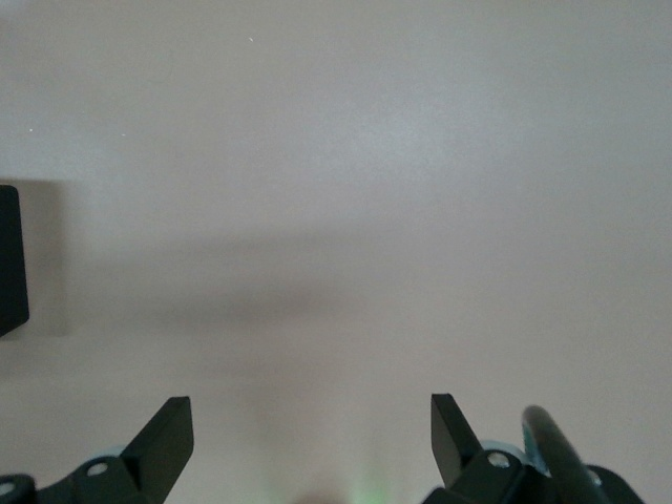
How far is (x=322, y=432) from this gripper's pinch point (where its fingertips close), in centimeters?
58.3

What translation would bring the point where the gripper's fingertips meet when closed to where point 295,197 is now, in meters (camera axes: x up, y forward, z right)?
(0.145, 0.459, -0.055)

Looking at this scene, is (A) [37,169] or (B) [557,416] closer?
(A) [37,169]

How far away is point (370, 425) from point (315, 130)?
49.2 cm

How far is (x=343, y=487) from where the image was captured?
2.339 ft

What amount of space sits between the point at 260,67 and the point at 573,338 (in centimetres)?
65.0

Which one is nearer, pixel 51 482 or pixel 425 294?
pixel 425 294

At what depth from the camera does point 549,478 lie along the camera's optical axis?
10.8cm

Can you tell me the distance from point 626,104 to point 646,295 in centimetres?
30.1

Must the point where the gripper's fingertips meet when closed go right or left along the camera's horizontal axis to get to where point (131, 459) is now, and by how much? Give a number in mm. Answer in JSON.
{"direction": "left", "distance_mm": 47}

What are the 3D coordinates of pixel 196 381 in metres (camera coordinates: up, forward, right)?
(-0.214, 0.675, -0.237)

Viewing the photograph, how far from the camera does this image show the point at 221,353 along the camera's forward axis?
0.666m

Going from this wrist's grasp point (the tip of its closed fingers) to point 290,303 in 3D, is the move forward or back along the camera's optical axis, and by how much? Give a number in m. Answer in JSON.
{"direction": "forward", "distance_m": 0.488}

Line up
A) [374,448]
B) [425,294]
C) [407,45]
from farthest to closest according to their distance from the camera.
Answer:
[374,448]
[425,294]
[407,45]

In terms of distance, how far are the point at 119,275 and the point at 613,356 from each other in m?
0.817

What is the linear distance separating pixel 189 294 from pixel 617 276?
68.5 cm

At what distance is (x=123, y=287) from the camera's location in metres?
0.648

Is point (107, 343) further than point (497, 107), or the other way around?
point (107, 343)

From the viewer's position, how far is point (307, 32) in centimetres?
58.0

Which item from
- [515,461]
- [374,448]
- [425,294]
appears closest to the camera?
[515,461]

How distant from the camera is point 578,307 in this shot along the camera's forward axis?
65.2 cm

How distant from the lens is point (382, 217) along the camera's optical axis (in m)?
0.627

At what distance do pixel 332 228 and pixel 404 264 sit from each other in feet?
0.416

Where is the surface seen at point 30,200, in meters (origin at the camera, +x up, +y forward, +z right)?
(0.083, 0.621, -0.475)

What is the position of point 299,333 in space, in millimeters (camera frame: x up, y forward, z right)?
(-129, 661, -63)

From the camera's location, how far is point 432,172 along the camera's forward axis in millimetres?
615

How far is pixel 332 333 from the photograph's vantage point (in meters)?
0.661
